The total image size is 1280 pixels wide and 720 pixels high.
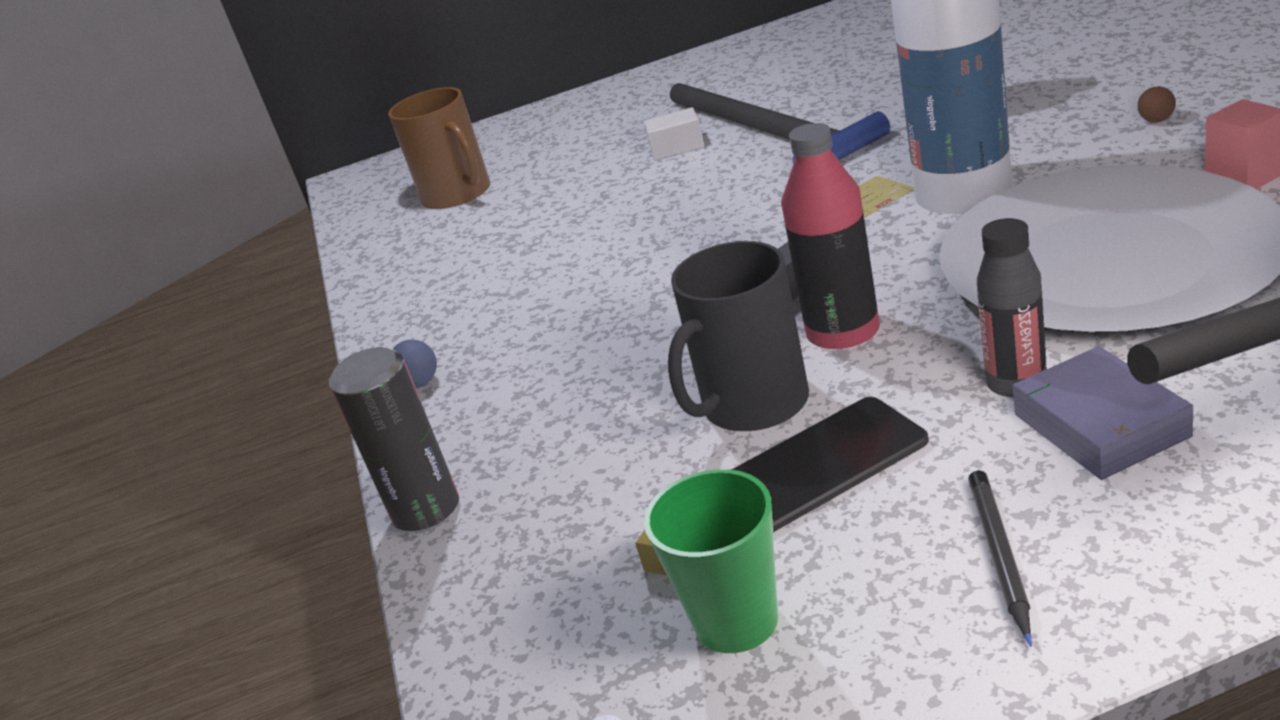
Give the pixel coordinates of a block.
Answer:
(1244,143)

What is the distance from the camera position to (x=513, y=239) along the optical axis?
1.248 metres

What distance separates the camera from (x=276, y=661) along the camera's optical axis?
211.0cm

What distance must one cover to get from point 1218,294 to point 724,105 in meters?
0.644

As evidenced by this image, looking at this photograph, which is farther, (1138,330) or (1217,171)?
(1217,171)

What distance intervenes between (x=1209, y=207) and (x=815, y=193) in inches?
13.59

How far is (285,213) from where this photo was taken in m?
3.865

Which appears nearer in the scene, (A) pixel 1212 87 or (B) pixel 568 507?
(B) pixel 568 507

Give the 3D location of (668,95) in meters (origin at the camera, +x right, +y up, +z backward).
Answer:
(0.036, 0.332, -1.494)

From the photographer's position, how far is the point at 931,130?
103.9 cm

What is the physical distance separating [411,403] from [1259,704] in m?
1.317

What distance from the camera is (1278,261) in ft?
2.848

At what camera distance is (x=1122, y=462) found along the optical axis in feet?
2.455

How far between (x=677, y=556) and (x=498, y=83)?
3.432 ft

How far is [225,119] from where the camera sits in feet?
11.970

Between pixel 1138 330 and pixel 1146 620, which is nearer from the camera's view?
pixel 1146 620

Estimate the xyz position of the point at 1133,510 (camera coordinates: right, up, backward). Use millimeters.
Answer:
(300, -91, -722)

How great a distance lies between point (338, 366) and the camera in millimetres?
824
